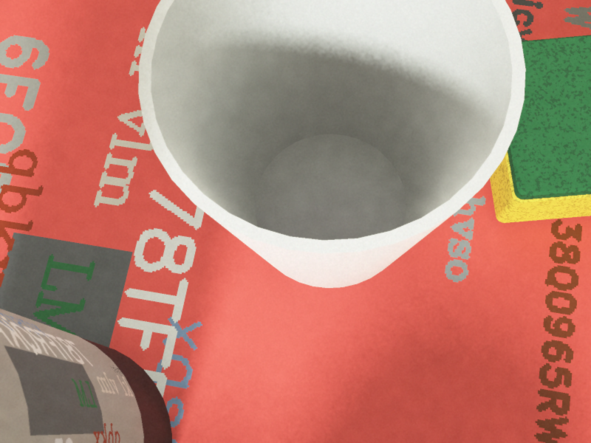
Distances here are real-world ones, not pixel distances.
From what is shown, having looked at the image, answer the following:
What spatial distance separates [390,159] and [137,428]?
135 mm

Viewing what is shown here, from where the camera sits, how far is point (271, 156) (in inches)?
10.72

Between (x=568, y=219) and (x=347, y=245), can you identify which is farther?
(x=568, y=219)

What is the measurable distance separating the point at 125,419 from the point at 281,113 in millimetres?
118

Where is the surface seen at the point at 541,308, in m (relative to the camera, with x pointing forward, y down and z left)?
(0.258, 0.032, -0.090)

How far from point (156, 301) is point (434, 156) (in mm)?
117

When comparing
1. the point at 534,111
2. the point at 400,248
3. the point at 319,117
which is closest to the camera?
the point at 400,248

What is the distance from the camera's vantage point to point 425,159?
0.781 feet

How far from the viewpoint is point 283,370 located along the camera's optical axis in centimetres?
25.6

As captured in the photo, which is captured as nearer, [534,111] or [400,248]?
[400,248]

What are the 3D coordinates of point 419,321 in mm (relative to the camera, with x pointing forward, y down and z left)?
(259, 37, -46)

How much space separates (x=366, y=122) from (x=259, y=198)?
1.97 inches

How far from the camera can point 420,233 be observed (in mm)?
156

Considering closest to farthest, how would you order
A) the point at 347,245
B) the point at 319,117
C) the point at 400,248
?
the point at 347,245 → the point at 400,248 → the point at 319,117

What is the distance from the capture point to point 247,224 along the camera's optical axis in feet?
0.512

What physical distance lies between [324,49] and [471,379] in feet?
0.417

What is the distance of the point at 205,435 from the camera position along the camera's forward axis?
0.251 m

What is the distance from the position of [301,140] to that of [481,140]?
0.359ft

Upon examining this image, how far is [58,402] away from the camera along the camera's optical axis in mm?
152

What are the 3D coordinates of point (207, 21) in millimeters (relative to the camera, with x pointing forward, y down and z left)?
(191, -54, 24)

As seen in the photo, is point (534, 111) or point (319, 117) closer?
point (534, 111)

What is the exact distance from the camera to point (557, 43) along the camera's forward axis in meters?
0.249

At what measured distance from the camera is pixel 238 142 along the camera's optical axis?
0.241m
